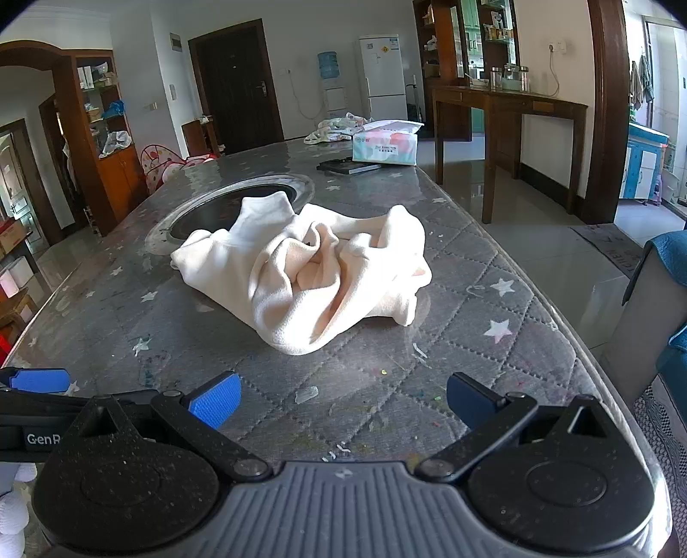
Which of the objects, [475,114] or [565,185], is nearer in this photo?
[565,185]

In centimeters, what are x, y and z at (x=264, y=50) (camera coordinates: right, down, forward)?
(-104.7, -328.7, 323.4)

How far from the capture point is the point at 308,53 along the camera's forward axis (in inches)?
130.14

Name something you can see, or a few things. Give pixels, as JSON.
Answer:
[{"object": "blue-covered chair", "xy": [661, 301]}]

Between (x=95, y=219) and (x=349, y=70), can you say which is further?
(x=349, y=70)

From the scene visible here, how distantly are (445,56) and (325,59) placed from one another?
154.9 centimetres

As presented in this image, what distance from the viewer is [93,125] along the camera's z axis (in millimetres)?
2247

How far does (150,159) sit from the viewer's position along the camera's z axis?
302.5 centimetres

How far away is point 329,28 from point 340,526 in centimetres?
469.4

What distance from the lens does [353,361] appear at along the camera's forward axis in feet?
0.714

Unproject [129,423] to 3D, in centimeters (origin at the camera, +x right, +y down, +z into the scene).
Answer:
(-5.3, 3.2, 6.2)

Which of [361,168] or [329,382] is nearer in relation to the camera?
[329,382]

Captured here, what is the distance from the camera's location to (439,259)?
0.984 ft

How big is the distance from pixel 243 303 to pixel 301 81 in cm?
441.2

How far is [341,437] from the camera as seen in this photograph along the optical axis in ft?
0.567

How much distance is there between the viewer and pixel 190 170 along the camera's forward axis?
2.981 ft

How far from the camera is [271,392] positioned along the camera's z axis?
204mm

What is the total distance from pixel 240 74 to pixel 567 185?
4.126 metres
